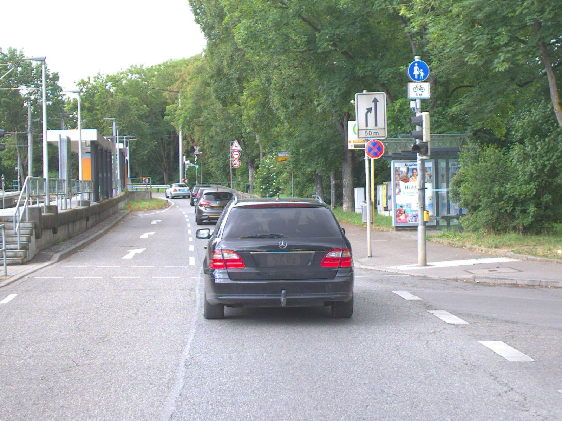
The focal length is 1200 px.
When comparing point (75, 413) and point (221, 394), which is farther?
point (221, 394)

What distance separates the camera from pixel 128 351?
37.9ft

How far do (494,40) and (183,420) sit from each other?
19.0 metres

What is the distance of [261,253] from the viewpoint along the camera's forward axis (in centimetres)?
1302

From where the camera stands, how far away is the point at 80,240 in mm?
34017

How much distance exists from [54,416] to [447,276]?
47.2 ft

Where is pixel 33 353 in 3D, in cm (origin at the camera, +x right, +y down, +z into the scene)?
(-232, 133, 1127)

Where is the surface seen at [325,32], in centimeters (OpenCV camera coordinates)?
(155, -609, 4148)

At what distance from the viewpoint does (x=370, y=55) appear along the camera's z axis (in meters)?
41.1

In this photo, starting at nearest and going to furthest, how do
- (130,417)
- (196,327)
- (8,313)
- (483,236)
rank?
1. (130,417)
2. (196,327)
3. (8,313)
4. (483,236)

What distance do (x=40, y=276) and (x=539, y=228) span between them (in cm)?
1367

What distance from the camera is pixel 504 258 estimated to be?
24.7 m

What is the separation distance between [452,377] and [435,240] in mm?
21981

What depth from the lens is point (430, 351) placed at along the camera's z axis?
11634 mm

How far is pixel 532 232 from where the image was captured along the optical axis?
30.0 metres

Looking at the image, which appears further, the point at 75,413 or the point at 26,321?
the point at 26,321

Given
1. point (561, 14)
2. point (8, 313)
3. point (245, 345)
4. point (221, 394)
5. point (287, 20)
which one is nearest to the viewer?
point (221, 394)

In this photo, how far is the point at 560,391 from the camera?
9.27 metres

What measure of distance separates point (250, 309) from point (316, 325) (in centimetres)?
83

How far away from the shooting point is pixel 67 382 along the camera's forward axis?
952cm

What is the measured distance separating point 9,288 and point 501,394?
11.7 meters

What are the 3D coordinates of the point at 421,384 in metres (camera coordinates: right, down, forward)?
(1.11, 1.37, 9.54)

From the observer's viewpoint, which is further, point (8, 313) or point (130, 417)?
point (8, 313)
